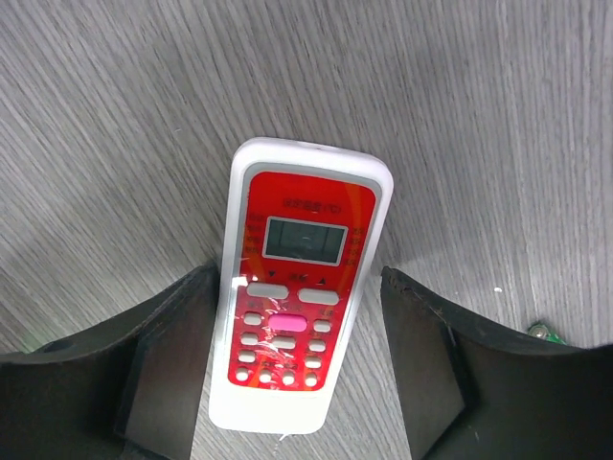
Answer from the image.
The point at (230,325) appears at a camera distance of 15 cm.
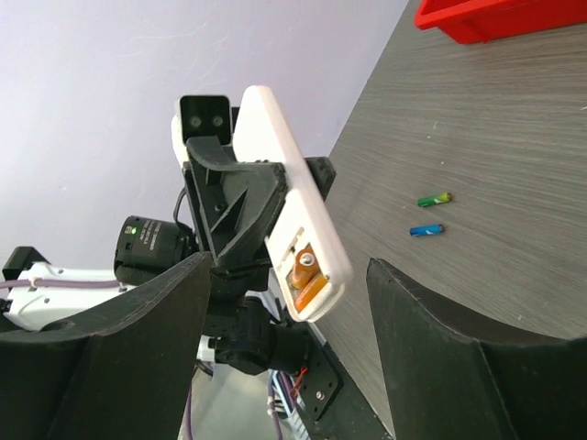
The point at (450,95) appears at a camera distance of 47 cm.
